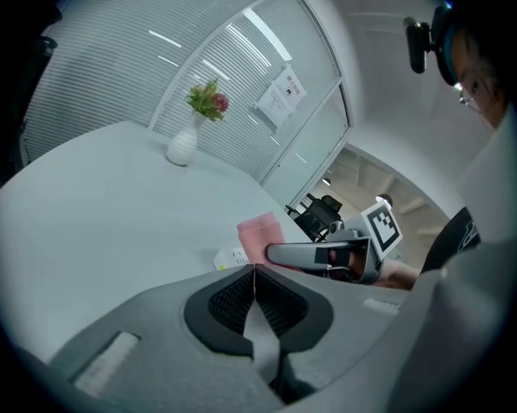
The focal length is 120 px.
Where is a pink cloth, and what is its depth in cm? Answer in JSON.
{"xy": [261, 231], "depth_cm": 16.5}
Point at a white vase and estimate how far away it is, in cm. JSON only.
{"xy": [182, 147], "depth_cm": 36.2}
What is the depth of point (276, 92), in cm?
77.2
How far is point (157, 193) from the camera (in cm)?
22.9
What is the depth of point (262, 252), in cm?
15.9
